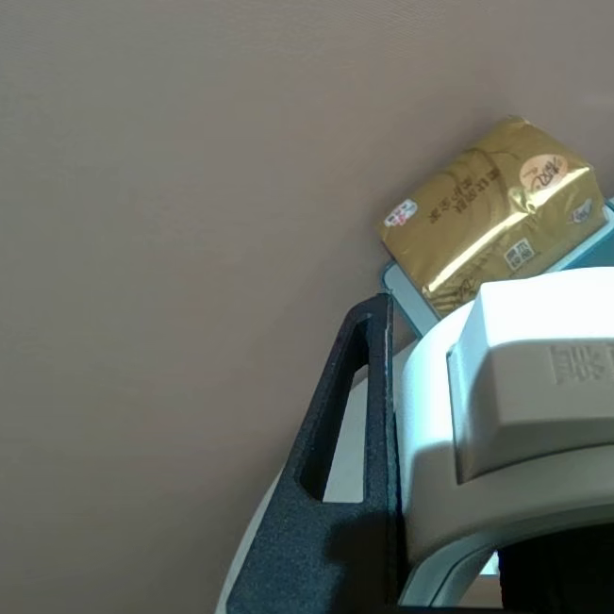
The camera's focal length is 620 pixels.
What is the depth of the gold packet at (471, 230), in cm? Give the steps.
Real size ~ 13.7 cm
Edge pixels: (405, 275), (581, 158)
Size in pixels = sqrt((581 - 405)**2 + (275 - 158)**2) = 211 px
Distance = focal length * real size / size in pixels = 620 * 13.7 / 211 = 40.3 cm
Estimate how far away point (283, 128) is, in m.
0.40
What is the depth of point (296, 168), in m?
0.43
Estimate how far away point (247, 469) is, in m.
0.63
